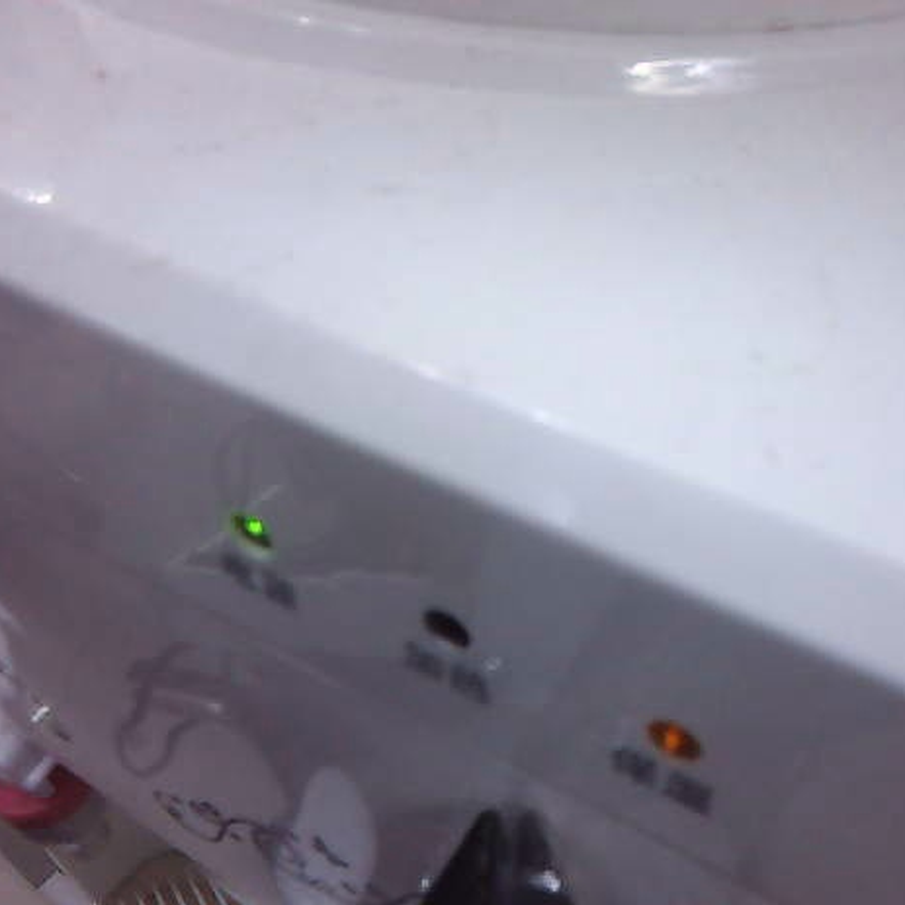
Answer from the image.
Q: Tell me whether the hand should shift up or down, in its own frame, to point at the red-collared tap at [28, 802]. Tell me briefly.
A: The gripper should go down.
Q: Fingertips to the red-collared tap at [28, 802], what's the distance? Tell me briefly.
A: That's about 20.3 cm.
